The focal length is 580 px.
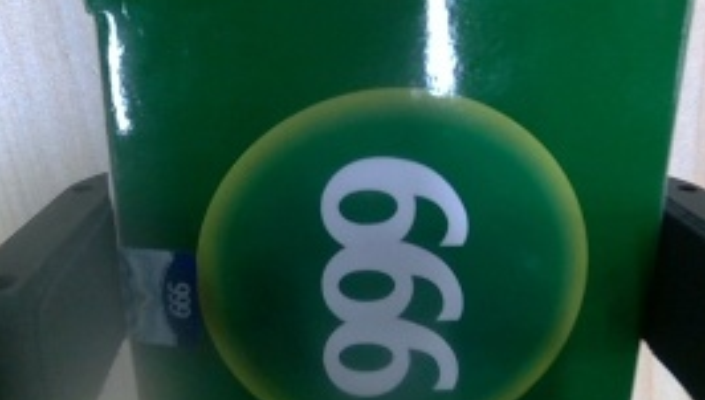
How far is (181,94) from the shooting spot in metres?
0.072

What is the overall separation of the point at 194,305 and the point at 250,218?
16 mm

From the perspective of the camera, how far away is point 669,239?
0.083 metres

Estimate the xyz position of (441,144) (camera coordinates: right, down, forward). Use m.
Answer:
(0.011, -0.007, 0.074)

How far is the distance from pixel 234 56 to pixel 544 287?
0.051m

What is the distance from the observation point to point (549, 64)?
7.2 cm

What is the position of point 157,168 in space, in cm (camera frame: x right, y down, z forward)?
(-2.6, -0.4, 7.5)

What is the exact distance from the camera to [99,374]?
0.080 metres

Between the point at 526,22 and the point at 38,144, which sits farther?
the point at 38,144

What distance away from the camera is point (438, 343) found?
0.271 feet

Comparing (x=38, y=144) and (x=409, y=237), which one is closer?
(x=409, y=237)

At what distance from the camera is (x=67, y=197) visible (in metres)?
0.086

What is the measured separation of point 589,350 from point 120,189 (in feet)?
0.228

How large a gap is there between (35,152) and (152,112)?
0.098 m

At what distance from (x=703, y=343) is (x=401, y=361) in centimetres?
3.9

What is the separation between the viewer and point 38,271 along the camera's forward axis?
2.62 inches

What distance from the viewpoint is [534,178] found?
0.076 metres

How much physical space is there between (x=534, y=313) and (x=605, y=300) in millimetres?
11

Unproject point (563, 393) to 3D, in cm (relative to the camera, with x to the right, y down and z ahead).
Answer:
(3.0, 2.8, 8.7)

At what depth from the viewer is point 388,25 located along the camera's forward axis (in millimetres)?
69

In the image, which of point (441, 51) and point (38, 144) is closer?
point (441, 51)
